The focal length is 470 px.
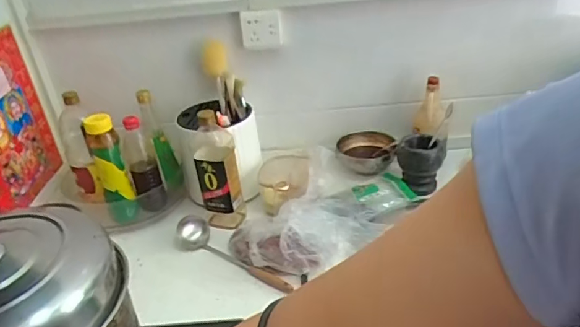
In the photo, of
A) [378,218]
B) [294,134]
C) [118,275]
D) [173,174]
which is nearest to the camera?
[118,275]

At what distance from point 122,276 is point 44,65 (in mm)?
743

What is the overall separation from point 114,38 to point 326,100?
1.653 feet

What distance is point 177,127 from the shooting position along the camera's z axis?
3.464 ft

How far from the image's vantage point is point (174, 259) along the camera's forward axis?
989mm

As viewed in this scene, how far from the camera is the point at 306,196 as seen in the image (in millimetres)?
994

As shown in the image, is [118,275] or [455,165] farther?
[455,165]

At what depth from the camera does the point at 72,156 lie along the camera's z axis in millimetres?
1108

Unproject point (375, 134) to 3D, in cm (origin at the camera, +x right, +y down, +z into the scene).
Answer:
(21.7, -7.5, 121.1)

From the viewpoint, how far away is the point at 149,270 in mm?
970

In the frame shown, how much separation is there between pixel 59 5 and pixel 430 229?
1.022 metres

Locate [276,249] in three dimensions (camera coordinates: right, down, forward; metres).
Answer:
(-0.025, 0.164, 0.901)

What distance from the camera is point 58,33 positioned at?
1.074 meters

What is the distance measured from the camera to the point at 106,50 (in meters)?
1.098

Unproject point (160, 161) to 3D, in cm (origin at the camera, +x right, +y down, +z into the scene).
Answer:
(-29.1, -0.5, 106.4)

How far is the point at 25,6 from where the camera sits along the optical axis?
104.3 centimetres

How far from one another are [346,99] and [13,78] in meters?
0.749

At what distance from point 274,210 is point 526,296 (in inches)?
34.40

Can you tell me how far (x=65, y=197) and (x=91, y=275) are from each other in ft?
1.768

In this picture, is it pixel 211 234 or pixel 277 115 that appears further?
pixel 277 115

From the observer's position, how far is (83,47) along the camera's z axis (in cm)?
110.0

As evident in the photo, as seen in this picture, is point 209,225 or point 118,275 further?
point 209,225

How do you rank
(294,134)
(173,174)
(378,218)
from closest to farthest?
(378,218)
(173,174)
(294,134)
